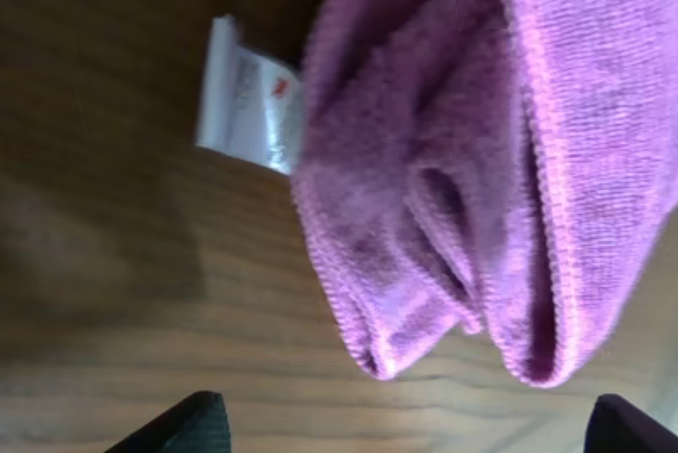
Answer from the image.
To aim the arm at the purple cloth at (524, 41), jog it 2.4 centimeters right and 5.8 centimeters up.
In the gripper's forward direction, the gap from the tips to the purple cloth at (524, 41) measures 3.7 centimeters.
